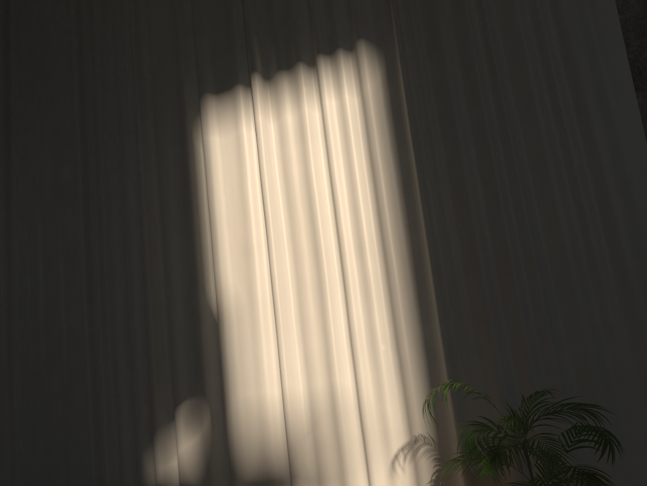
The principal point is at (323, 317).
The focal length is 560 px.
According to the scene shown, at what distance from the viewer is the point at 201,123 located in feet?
17.5

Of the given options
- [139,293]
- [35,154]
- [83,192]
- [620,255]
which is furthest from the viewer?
[35,154]

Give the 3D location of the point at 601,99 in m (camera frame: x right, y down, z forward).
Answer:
(2.02, -1.59, 4.03)

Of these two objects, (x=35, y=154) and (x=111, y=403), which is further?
(x=35, y=154)

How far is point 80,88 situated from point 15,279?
2196 millimetres

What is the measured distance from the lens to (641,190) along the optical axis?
3895 mm

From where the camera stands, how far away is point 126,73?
19.1 feet

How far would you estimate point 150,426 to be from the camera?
5.23m

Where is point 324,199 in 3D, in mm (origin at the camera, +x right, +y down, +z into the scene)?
(8, -1030, 4829)

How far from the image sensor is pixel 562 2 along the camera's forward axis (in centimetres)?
421

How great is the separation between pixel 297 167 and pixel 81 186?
247 centimetres

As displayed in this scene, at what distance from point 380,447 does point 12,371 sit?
13.6 ft

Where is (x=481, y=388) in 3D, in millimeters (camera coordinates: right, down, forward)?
(1186, 529, 4161)

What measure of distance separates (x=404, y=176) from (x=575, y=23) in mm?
1648

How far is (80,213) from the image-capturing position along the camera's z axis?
5763 mm

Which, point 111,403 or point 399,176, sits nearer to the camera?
point 399,176

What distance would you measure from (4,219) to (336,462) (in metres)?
4.63

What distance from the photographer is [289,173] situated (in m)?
4.94

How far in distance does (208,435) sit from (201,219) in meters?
2.02

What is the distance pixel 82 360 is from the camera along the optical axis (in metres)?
5.67

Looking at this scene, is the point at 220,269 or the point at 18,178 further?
the point at 18,178

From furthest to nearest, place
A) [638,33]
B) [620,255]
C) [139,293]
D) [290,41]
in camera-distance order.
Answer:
[139,293], [290,41], [638,33], [620,255]

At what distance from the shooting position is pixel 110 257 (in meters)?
5.59
